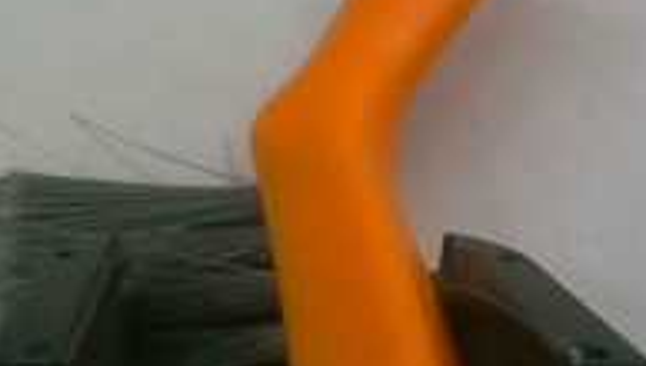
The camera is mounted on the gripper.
How far away from the viewer does the surface at (x=98, y=261) sit? Reply in plain English. Answer: The surface at (x=98, y=261) sits 3.5 inches from the camera.
Relative to the camera, is the surface at (x=151, y=111) farther off than the surface at (x=457, y=354)? (Y/N) Answer: Y
Work out how far the surface at (x=561, y=324) is from the camera's viewpoint. Reply in plain English. Answer: The surface at (x=561, y=324) sits 3.0 inches from the camera.
Along the viewing direction, how far away is the surface at (x=91, y=34)? Reply in plain English. Answer: The distance between the lens and the surface at (x=91, y=34) is 6.3 inches.
